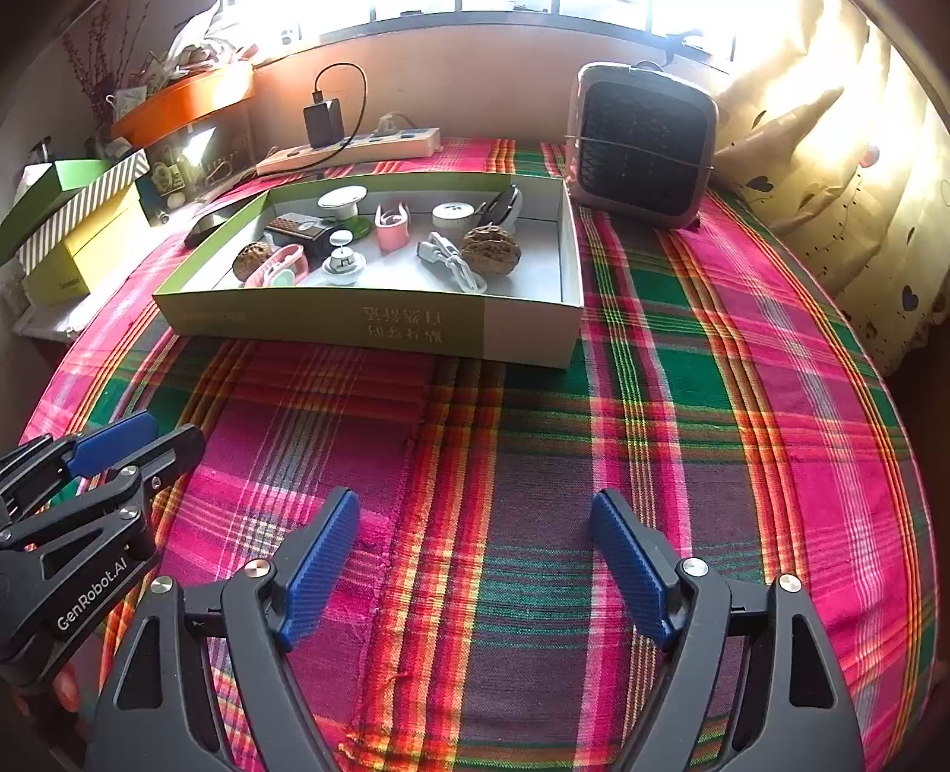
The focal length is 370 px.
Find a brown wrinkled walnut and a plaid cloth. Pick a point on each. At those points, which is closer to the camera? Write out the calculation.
Brown wrinkled walnut: at (490, 250), depth: about 17.6 cm
Plaid cloth: at (717, 392), depth: about 14.9 cm
Depths: 14.9 < 17.6
Closer: plaid cloth
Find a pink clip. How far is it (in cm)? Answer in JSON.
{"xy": [288, 258], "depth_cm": 18.7}
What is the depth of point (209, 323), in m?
0.162
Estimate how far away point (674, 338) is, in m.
0.170
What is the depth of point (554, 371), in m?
0.156
